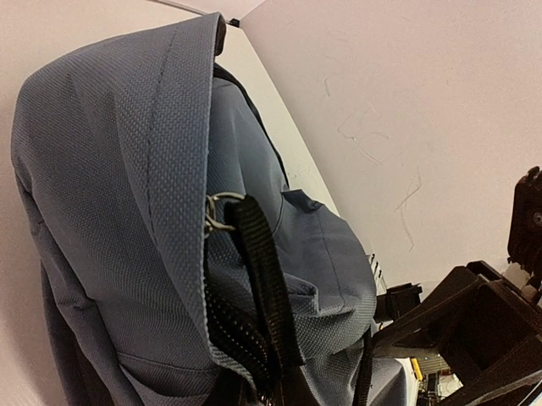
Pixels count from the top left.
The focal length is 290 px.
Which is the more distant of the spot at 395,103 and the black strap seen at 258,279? the spot at 395,103
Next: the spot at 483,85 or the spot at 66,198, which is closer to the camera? the spot at 66,198
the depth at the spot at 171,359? around 9.0 cm
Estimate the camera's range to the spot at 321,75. around 66.3 cm
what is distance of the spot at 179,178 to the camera around 6.3 cm
